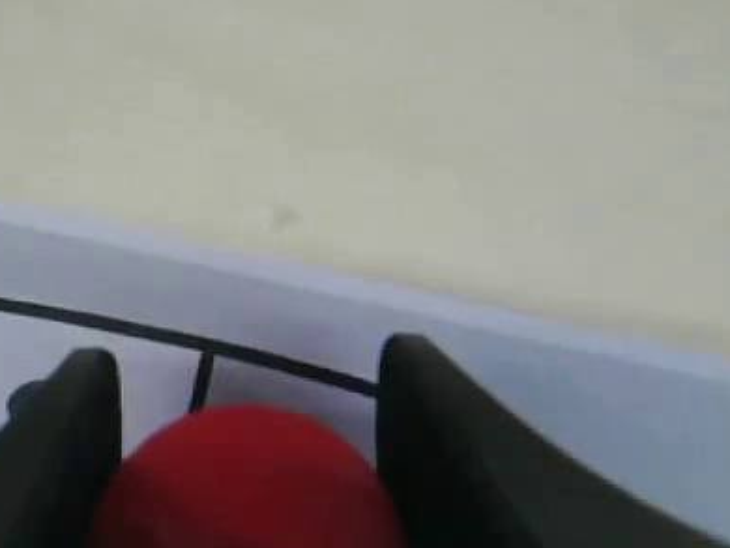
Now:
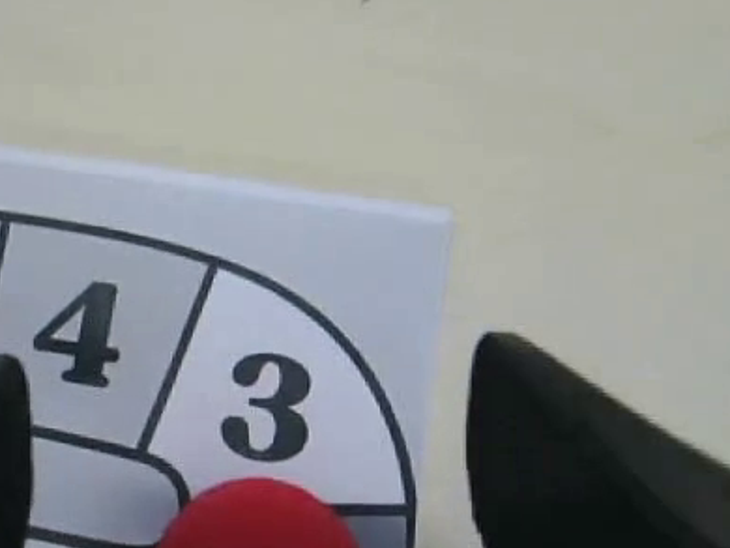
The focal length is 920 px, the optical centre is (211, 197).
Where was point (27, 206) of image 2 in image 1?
[234, 328]
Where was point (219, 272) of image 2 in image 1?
hidden
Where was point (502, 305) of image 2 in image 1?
out of view
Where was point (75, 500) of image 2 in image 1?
out of view
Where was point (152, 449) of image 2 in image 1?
out of view
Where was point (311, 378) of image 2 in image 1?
out of view
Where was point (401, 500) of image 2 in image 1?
out of view
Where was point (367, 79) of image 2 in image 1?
out of view
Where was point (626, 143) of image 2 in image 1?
out of view
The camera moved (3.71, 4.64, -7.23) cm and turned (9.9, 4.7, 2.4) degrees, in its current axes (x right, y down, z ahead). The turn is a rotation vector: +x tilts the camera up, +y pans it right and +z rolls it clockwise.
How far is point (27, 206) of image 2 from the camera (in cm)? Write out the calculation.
In image 1: (234, 328)
Lens distortion: small
Without the rotation = (234, 328) rotated by (-9.9, -4.7, -2.4) degrees = (167, 497)
Shift in y = 497 - 206 = 291 px
Pixels from centre = 497 - 197 = 300 px
Depth = (focal length × move down - pixels from centre × move ahead) / shift = (920 × 4.64 - 300 × (-7.23)) / 291 = (4268.8 - (-2169)) / 291 = 6437.8 / 291 = 22.1 cm
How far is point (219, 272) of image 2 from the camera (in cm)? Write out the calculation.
In image 1: hidden, so can't triangulate
Depth by eye ≈ 21.3 cm
